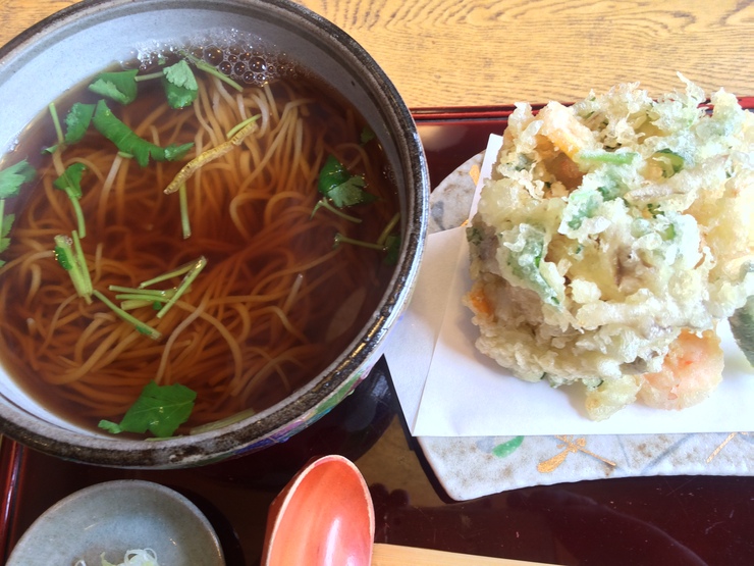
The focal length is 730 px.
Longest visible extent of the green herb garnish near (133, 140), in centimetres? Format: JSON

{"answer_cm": 3.8}

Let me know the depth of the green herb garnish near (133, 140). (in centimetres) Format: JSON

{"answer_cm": 29.8}

